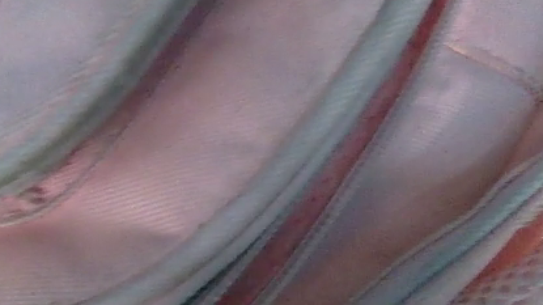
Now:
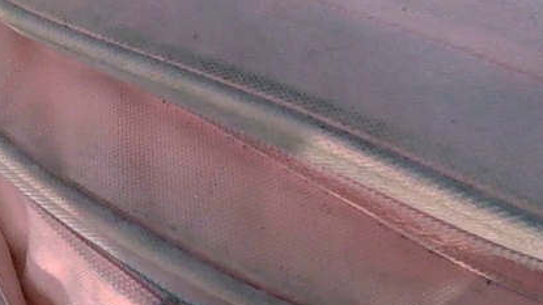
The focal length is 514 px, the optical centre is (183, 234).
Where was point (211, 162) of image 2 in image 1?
out of view
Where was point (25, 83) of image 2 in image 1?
out of view
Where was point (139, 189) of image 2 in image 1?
out of view
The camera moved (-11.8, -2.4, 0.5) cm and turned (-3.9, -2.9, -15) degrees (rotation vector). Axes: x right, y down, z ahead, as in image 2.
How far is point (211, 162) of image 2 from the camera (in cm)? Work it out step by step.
In image 1: out of view, so can't triangulate
Depth by eye ≈ 10.6 cm
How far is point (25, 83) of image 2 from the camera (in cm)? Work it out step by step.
In image 1: out of view, so can't triangulate
Depth by eye ≈ 12.3 cm
